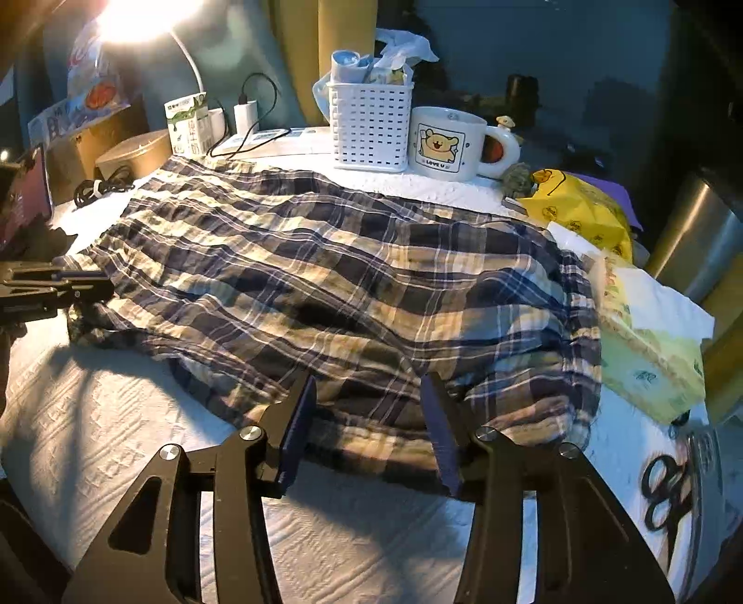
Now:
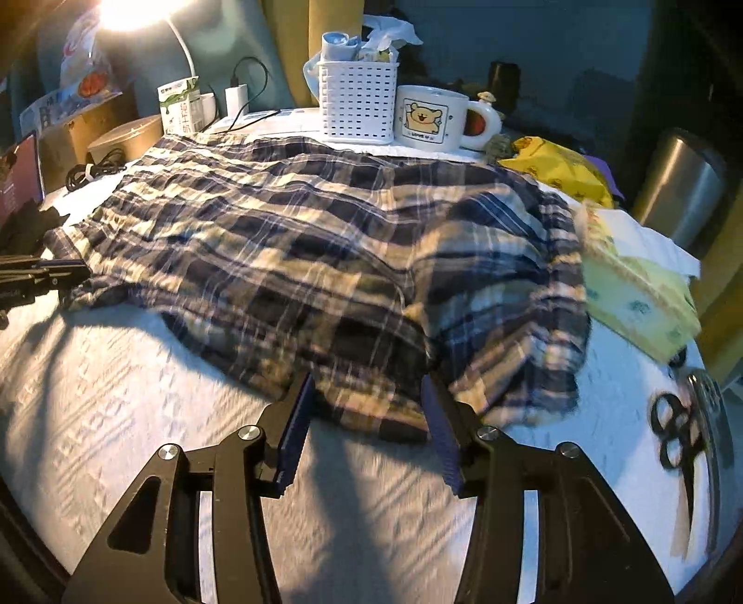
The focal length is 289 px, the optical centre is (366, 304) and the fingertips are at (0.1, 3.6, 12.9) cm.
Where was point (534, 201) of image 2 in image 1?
[554, 263]
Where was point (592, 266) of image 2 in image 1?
[606, 337]
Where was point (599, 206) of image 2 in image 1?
[618, 260]
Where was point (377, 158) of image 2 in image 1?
[389, 200]
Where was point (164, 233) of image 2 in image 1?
[173, 282]
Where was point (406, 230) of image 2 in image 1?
[418, 294]
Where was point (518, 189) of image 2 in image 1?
[539, 253]
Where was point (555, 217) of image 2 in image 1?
[574, 278]
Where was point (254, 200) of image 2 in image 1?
[260, 249]
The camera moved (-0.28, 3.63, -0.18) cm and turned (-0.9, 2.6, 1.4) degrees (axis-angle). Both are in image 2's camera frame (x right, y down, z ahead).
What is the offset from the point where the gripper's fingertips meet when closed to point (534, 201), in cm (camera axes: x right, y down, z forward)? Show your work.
In image 1: (554, 263)
Lens distortion: too large to triangulate
Depth ≈ 15.3 cm
Right of the camera ≈ 10.7 cm
Down from the camera ≈ -6.6 cm
From the fingertips = (right, down, depth) - fingertips = (10.7, -6.6, 15.3) - (0.1, 3.6, 12.9) = (10.6, -10.2, 2.4) cm
Would closing now pinch that exact spot? no
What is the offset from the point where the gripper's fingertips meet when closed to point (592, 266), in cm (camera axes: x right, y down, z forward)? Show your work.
In image 1: (606, 337)
Lens distortion: too large to triangulate
Depth ≈ 13.9 cm
Right of the camera ≈ 14.2 cm
Down from the camera ≈ -2.4 cm
From the fingertips = (right, down, depth) - fingertips = (14.2, -2.4, 13.9) - (0.1, 3.6, 12.9) = (14.1, -6.0, 1.0) cm
Would closing now pinch that exact spot? no
